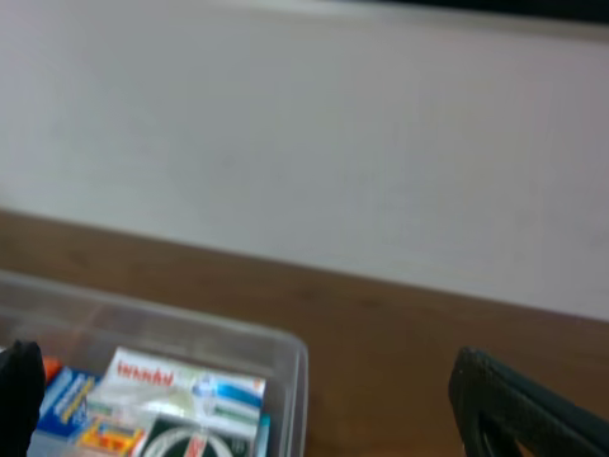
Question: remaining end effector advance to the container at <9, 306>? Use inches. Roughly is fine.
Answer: 8

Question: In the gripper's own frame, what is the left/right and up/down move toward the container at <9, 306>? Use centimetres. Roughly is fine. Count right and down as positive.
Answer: (-20, 13)

